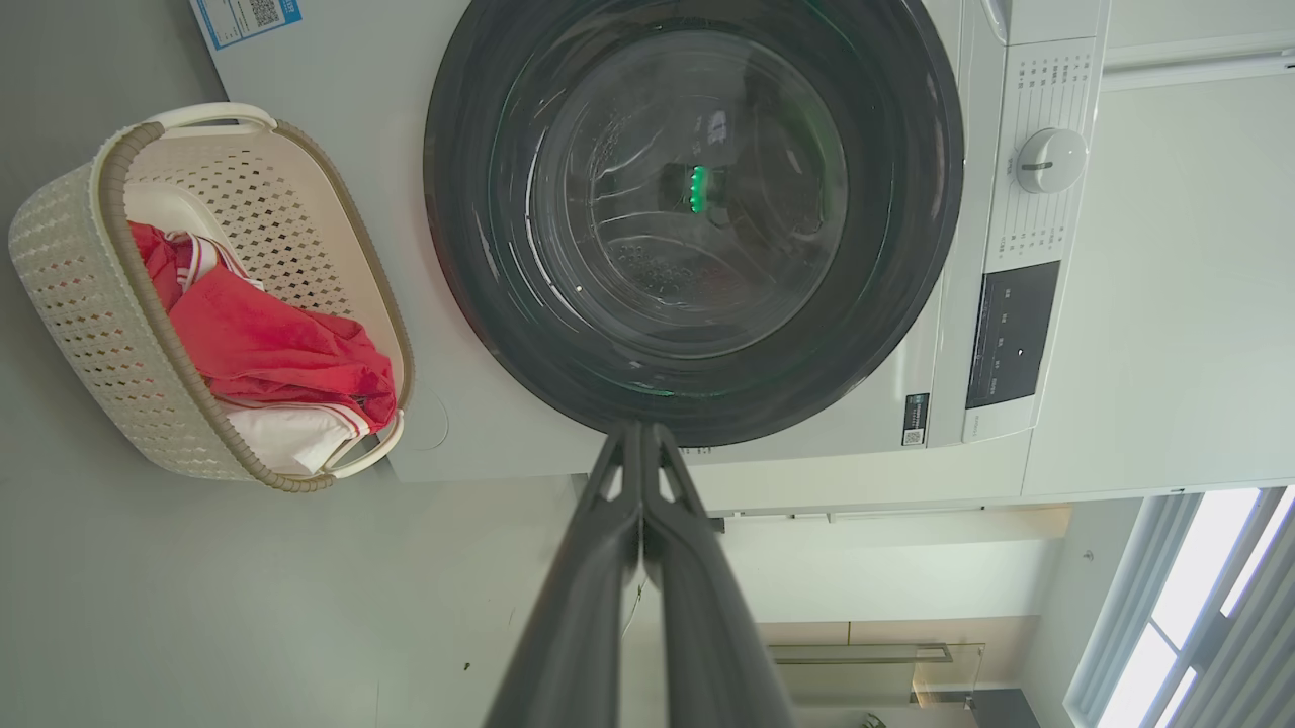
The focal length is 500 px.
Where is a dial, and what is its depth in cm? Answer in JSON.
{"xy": [1049, 163], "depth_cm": 36.8}
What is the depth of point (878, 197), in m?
0.409
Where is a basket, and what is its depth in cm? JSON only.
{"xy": [236, 183], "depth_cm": 42.6}
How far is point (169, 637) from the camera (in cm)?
37.1
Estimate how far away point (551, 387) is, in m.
0.490
